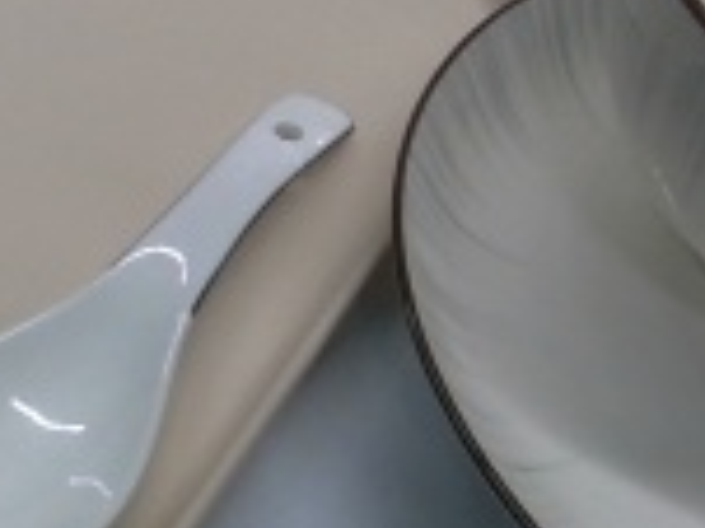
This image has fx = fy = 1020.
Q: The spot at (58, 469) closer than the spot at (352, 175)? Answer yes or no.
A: Yes.
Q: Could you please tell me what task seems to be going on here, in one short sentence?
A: It looks like tableware is being handled or arranged, though the exact task isn't clear.
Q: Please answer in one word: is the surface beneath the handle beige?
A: Yes
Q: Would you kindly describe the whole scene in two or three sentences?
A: A glossy, pale spoon with a hole in its handle lies on a beige surface at the left. On the right is part of a round, greyish-white dish with a dark brown rim and faint streaks inside. A blue-grey area is visible below, beyond the edge of the beige surface.
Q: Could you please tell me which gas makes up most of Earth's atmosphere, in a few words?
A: Nitrogen gas
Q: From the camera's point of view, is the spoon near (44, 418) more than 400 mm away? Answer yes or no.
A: No.
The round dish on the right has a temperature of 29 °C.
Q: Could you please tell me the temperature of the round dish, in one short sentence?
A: The round dish is at 29 °C.
